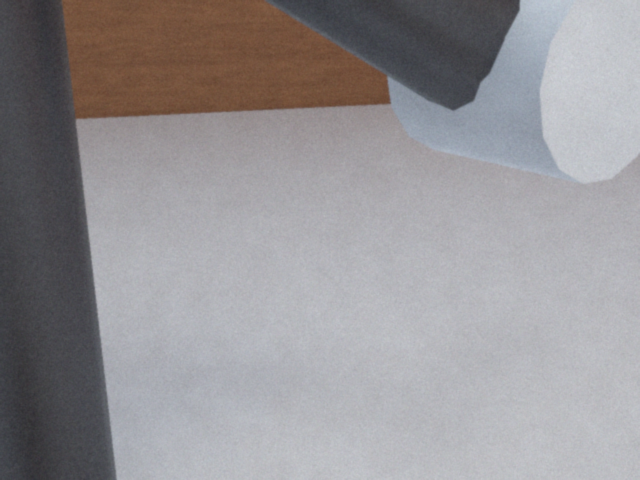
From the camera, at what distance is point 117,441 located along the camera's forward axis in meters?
0.885

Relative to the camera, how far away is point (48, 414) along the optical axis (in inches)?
15.82

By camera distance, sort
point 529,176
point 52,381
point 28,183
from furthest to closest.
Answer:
point 529,176
point 52,381
point 28,183

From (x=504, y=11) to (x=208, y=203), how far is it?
54.00 inches

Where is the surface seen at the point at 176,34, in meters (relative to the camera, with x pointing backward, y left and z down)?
(-2.711, 0.394, -0.564)

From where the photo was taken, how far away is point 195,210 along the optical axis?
171.0 cm

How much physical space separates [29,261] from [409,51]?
0.178m

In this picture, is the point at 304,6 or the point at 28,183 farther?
the point at 304,6

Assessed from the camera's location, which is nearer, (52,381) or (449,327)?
(52,381)

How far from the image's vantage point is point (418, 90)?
1.457ft

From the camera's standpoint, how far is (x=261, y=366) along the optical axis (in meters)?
1.058

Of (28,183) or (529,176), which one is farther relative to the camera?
(529,176)

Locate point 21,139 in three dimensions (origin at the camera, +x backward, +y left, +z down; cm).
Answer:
(-36.9, 11.1, -3.8)

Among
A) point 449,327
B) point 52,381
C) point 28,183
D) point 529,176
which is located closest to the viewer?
point 28,183

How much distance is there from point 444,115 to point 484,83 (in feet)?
0.108

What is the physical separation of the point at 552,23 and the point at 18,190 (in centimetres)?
22.3

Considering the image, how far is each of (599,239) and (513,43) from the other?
48.66 inches

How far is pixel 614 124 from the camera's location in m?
0.439

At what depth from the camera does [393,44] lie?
16.33 inches

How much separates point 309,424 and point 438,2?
0.591 meters

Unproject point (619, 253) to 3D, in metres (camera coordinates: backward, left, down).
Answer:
(-1.516, -0.460, 0.021)

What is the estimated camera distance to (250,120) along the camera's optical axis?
269.6cm

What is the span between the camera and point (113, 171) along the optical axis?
200.6cm
